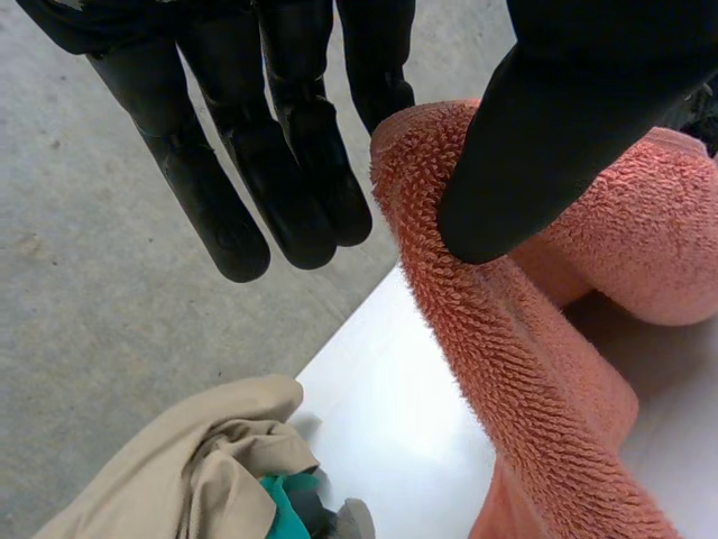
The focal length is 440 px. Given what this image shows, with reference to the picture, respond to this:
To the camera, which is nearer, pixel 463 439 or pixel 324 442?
pixel 463 439

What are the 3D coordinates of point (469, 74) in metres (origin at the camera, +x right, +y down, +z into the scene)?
(0.231, -0.419, 0.925)

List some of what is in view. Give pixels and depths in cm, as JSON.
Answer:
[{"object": "green cloth", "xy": [285, 506], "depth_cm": 34.4}, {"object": "beige cloth", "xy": [178, 471], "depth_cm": 33.2}]

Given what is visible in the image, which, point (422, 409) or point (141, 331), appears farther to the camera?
point (141, 331)

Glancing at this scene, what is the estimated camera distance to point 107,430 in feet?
2.045

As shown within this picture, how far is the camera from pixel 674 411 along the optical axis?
11.46 inches

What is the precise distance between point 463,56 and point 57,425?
969mm

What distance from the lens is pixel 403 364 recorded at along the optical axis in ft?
1.821

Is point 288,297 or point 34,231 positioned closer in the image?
point 34,231

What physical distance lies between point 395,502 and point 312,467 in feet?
0.293

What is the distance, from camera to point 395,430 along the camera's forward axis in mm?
468

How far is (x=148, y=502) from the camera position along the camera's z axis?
32.3 centimetres

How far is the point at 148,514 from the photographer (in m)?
0.315

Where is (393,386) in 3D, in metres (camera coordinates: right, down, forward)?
(0.040, 0.137, 0.533)

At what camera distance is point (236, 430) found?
0.398 metres

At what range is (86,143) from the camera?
0.608 m

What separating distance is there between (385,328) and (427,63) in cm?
55.3

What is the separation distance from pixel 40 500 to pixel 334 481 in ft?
1.405
